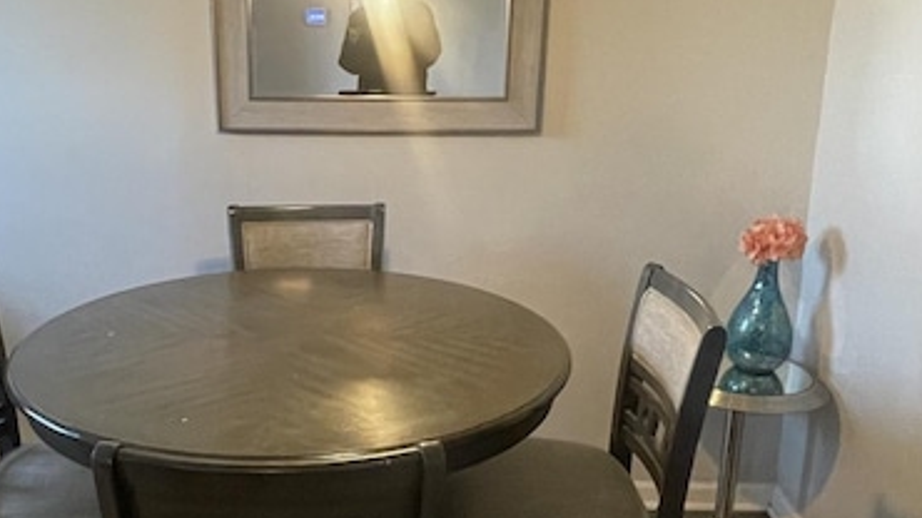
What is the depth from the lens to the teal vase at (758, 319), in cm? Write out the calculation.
Edges: (764, 261), (759, 378)
Physical size across the view ≈ 30.7 cm
Size in pixels = √((764 - 759)² + (378 - 261)²) = 117 px
Focal length ≈ 980 px
Distance from the camera = focal length × physical size / size in pixels = 980 × 30.7 / 117 = 257.1 cm
